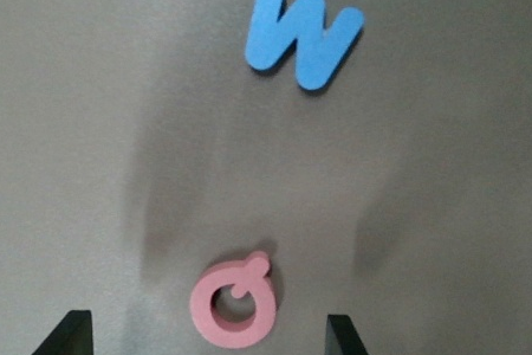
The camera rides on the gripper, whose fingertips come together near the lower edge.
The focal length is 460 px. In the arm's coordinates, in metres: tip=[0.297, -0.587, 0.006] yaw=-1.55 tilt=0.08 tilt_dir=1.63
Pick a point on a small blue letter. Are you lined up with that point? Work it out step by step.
Small blue letter: at (322, 47)
Spot straight below the gripper: (212, 330)
Offset right in the picture ≈ 0.041 m
Offset up in the picture ≈ 0.103 m
Picture right, in the arm's axes = (cos(yaw), sin(yaw)) = (cos(-1.55), sin(-1.55)) = (0.021, -1.000)
Picture up, in the arm's axes = (-sin(yaw), cos(yaw)) = (1.000, 0.021)
Move = offset right × picture right + offset up × picture up = 0.041 × (0.021, -1.000) + 0.103 × (1.000, 0.021) = (0.104, -0.039) m
Goal = tip + move = (0.297, -0.587) + (0.104, -0.039) = (0.401, -0.626) m
Distance to move = √(0.104² + (-0.039)²) = 0.111 m
Lined up (within 0.02 m)? 0.111 ≥ 0.02, so no
